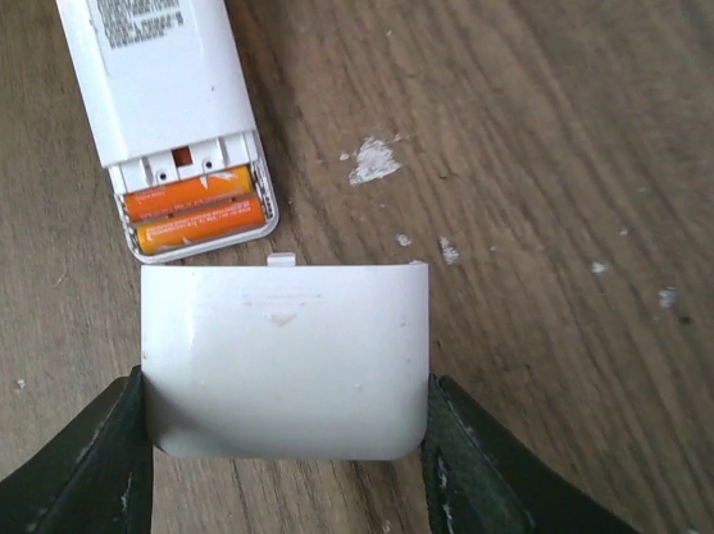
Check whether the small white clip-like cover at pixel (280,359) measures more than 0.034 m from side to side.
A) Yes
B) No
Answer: A
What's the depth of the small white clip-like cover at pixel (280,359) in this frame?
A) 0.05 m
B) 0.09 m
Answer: B
